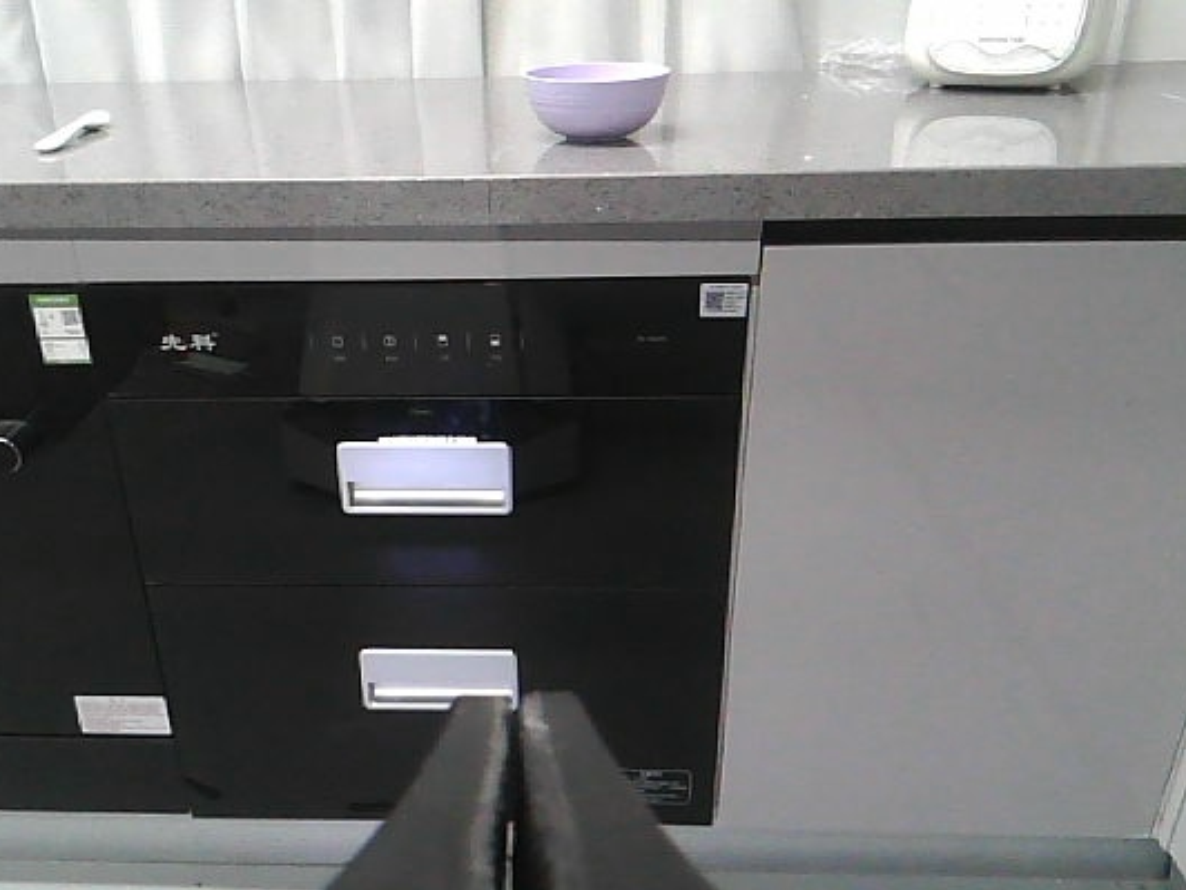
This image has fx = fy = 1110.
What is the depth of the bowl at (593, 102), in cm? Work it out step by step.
Physical size ≈ 11.3 cm
Edge pixels: (531, 102), (658, 102)
Size in the image = 658 - 531 = 127 px
Distance = focal length × physical size / size in the image = 1110 × 11.3 / 127 = 98.8 cm
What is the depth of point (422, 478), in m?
1.055
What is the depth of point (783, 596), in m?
1.088
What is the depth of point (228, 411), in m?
1.033
